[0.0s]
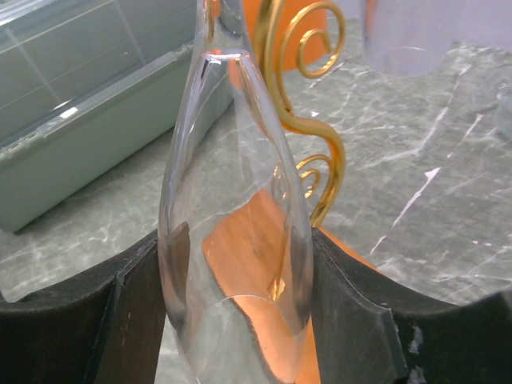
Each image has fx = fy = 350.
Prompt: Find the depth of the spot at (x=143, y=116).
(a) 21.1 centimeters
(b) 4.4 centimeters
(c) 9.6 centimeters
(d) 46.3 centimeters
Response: d

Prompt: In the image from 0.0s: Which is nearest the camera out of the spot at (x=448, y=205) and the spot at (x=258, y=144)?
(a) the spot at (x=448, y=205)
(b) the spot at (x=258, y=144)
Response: b

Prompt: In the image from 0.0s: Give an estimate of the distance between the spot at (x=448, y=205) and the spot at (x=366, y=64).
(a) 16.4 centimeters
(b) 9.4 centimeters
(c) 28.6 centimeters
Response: c

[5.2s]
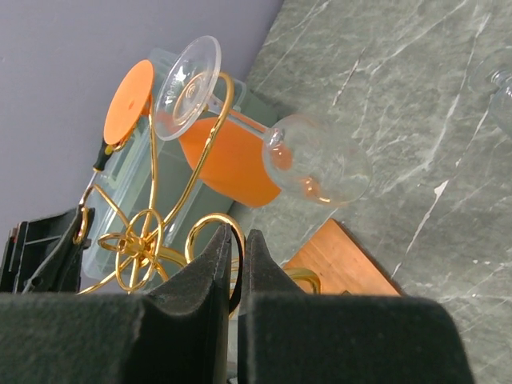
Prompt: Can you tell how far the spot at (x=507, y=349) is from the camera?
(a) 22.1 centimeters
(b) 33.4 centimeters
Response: b

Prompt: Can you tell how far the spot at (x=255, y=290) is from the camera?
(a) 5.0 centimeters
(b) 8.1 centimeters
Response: b

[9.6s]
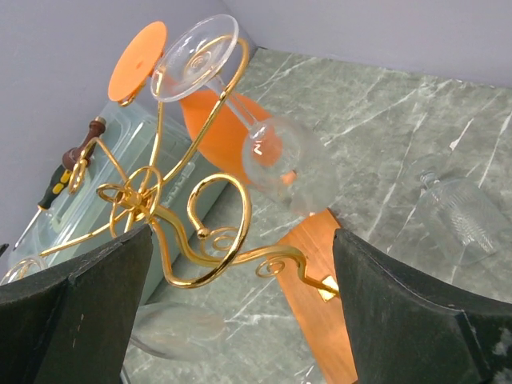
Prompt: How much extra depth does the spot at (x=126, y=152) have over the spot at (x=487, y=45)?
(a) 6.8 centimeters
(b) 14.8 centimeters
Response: b

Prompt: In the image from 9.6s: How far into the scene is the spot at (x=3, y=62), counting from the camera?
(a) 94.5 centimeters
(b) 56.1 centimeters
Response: b

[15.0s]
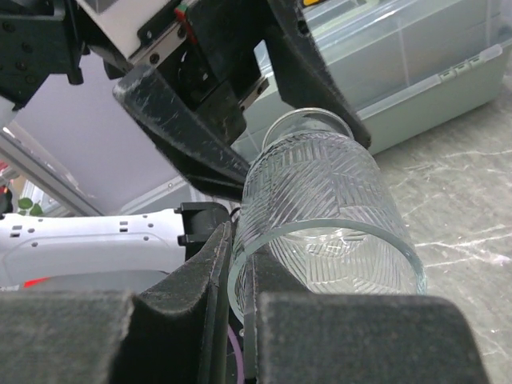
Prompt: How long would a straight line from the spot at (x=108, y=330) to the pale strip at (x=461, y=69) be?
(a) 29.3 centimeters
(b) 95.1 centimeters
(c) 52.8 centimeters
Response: c

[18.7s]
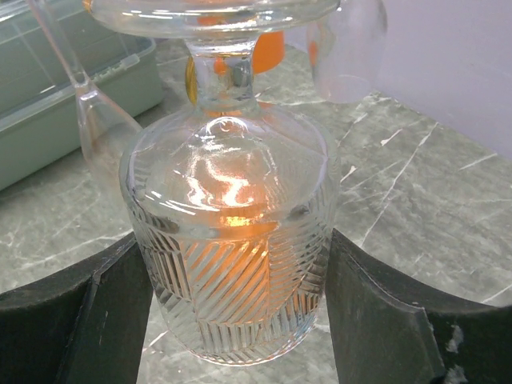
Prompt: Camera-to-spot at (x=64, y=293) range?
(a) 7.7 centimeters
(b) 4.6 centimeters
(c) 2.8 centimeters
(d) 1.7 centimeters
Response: a

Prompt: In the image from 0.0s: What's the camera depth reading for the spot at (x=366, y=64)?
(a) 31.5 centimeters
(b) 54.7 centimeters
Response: b

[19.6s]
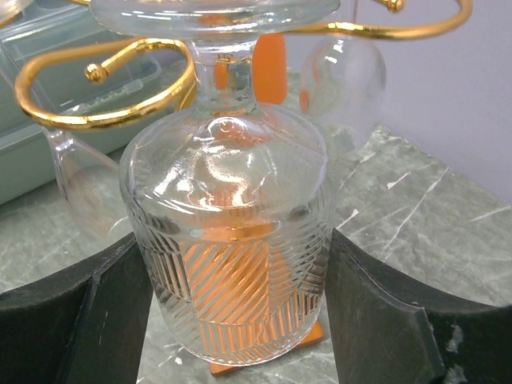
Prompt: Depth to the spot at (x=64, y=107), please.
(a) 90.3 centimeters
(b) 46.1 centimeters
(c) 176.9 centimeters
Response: b

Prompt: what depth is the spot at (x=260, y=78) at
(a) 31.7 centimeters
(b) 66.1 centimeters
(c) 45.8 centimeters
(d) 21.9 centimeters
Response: a

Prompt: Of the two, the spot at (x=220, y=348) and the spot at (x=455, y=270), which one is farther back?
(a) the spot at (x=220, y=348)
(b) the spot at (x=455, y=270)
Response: b

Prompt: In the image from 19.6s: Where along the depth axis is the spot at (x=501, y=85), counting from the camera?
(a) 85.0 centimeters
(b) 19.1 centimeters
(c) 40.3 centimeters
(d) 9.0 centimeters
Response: c

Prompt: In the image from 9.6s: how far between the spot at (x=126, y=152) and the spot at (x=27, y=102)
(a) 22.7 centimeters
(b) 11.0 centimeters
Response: a

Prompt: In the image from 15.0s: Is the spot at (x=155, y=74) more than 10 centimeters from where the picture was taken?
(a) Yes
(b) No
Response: a

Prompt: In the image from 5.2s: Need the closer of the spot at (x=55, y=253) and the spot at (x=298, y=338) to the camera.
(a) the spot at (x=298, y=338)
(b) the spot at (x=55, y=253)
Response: a

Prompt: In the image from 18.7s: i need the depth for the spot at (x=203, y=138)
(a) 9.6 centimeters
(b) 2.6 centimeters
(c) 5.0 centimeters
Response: a

